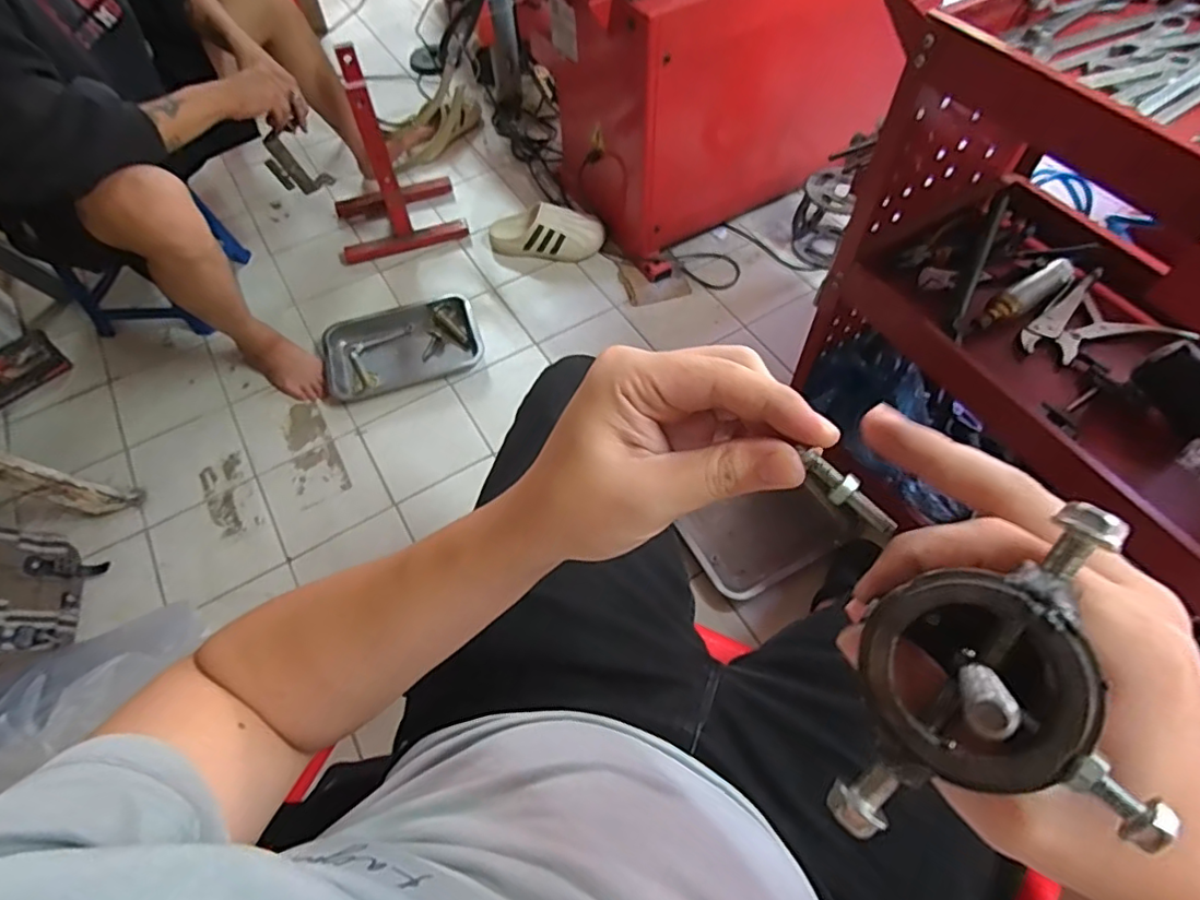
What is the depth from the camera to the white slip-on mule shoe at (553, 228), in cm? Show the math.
Edge pixels: (489, 227), (605, 239)
Real size parallel to the image plane: about 26.7 cm
Apparent size = sqrt((605 - 489)^2 + (239 - 227)^2) = 117 px
Focal length: about 620 px
Depth = focal length * real size / apparent size = 620 * 26.7 / 117 = 141.5 cm
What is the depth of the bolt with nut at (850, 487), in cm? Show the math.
Edge pixels: (803, 462), (897, 526)
Real size parallel to the image plane: about 3.6 cm
Apparent size = sqrt((897 - 803)^2 + (526 - 462)^2) = 114 px
Depth = focal length * real size / apparent size = 620 * 3.6 / 114 = 19.6 cm
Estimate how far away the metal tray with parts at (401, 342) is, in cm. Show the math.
Edge pixels: (323, 369), (477, 330)
Real size parallel to the image plane: about 33.5 cm
Apparent size = sqrt((477 - 323)^2 + (369 - 330)^2) = 159 px
Depth = focal length * real size / apparent size = 620 * 33.5 / 159 = 130.6 cm
